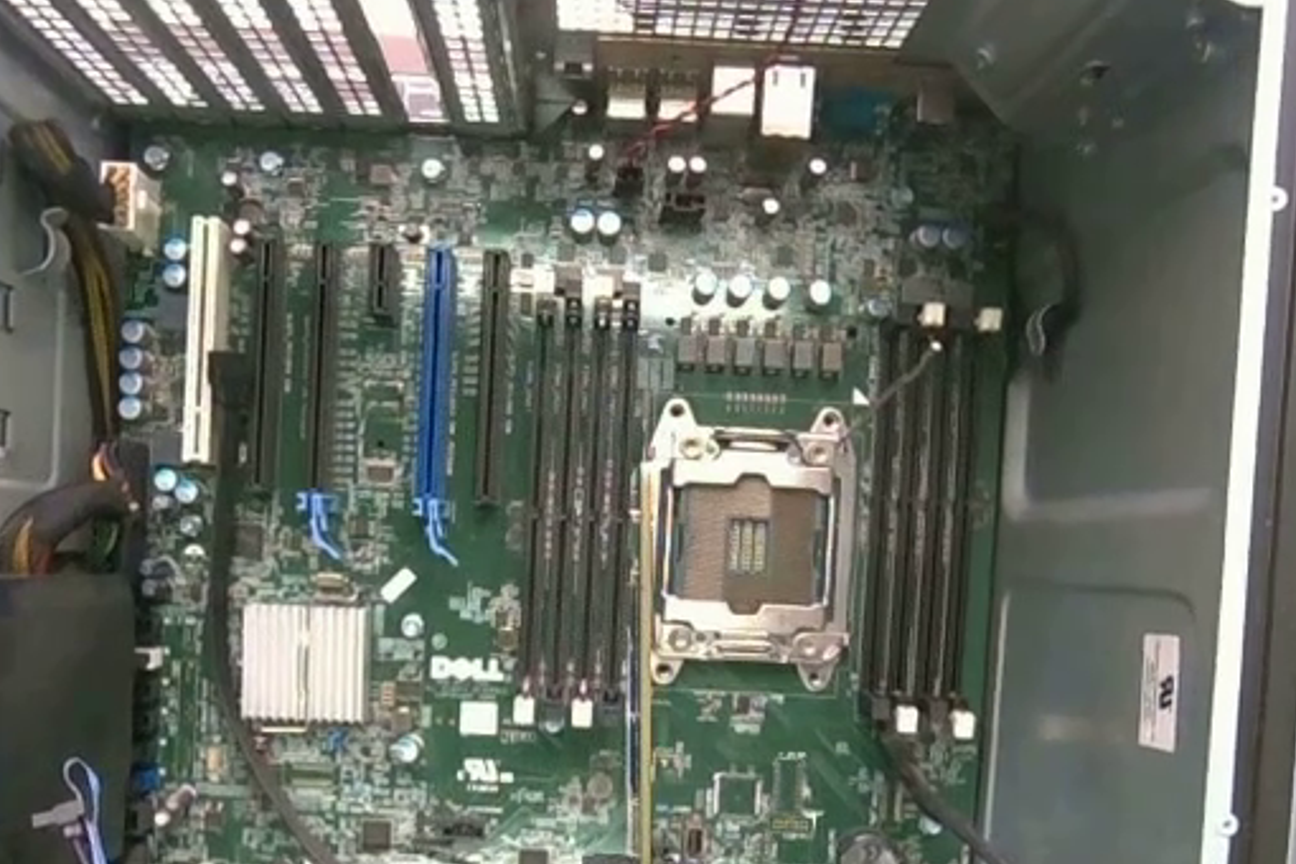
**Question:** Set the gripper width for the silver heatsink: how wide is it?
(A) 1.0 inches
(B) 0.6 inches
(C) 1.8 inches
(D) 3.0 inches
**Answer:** (C)

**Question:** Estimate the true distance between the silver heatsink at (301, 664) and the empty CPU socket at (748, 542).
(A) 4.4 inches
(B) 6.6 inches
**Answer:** (B)

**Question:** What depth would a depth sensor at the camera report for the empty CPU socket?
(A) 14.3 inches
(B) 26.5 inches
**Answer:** (A)

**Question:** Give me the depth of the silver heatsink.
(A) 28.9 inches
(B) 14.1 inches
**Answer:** (B)

